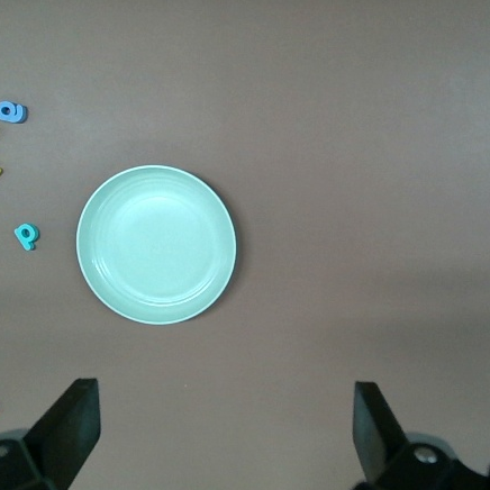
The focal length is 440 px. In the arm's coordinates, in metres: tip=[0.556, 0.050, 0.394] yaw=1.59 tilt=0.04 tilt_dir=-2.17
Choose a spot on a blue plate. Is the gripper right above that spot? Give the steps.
Blue plate: pixel (155, 232)
Where the gripper would land: (258, 252)
Error right in the image ≈ -0.129 m
Error up in the image ≈ 0.027 m
Image right, in the arm's axes = (cos(yaw), sin(yaw)) = (cos(1.59), sin(1.59)) = (-0.019, 1.000)
Image up, in the arm's axes = (-sin(yaw), cos(yaw)) = (-1.000, -0.019)
Move = error right × image right + error up × image up = -0.129 × (-0.019, 1.000) + 0.027 × (-1.000, -0.019) = (-0.025, -0.130) m
New position = tip + move = (0.556, 0.050) + (-0.025, -0.130) = (0.531, -0.080) m
Distance to move = √((-0.025)² + (-0.130)²) = 0.132 m
Lined up (within 0.02 m)? 0.132 ≥ 0.02, so no
